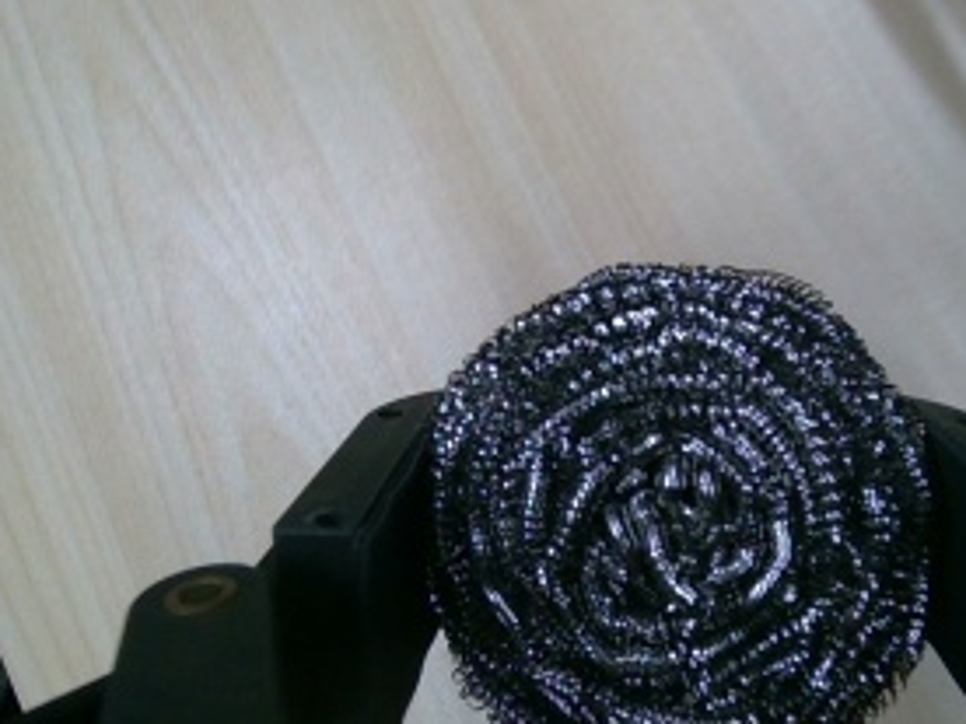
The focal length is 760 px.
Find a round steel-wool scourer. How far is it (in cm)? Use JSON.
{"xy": [684, 494], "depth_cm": 7.5}
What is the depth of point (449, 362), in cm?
15.2
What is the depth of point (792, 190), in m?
0.148
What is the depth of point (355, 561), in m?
0.067
